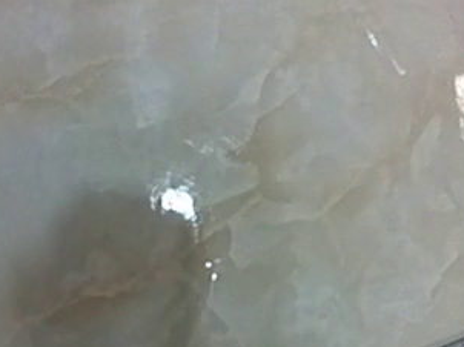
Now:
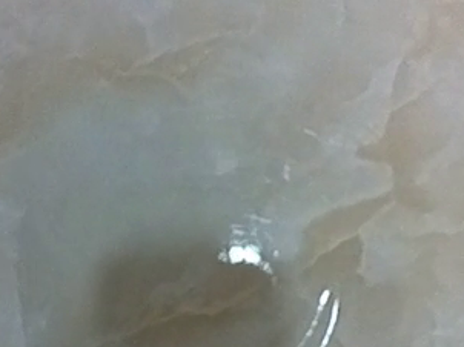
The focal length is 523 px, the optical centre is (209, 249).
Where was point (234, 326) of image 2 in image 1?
[129, 304]
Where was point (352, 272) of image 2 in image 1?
[224, 256]
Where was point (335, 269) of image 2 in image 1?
[210, 254]
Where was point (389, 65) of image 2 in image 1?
[257, 76]
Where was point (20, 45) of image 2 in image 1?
out of view
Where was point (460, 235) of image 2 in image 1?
[317, 221]
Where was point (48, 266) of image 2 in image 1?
out of view
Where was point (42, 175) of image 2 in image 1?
out of view
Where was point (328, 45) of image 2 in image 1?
[202, 61]
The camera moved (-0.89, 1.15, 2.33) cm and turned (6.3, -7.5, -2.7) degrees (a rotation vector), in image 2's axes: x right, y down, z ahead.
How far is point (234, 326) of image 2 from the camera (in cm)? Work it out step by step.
In image 1: (129, 304)
Lens distortion: small
With the camera's turn undone = (129, 304) rotated by (-6.3, 7.5, 2.7) degrees = (193, 360)
Disparity in x = 193 - 234 = -41 px
Pixels from centre = 193 - 209 = -16 px
Depth = (focal length * move right - pixels from centre * move ahead) / disparity = (523 * (-0.89) - (-16) * 2.33) / (-41) = (-465.47 - (-37.28)) / (-41) = -428.19 / (-41) = 10.4 cm
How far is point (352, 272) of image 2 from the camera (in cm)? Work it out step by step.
In image 1: (224, 256)
Lens distortion: small
With the camera's turn undone = (224, 256) rotated by (-6.3, 7.5, 2.7) degrees = (292, 317)
Disparity in x = 292 - 352 = -60 px
Pixels from centre = 292 - 209 = 83 px
Depth = (focal length * move right - pixels from centre * move ahead) / disparity = (523 * (-0.89) - 83 * 2.33) / (-60) = (-465.47 - 193.39) / (-60) = -658.86 / (-60) = 11.0 cm
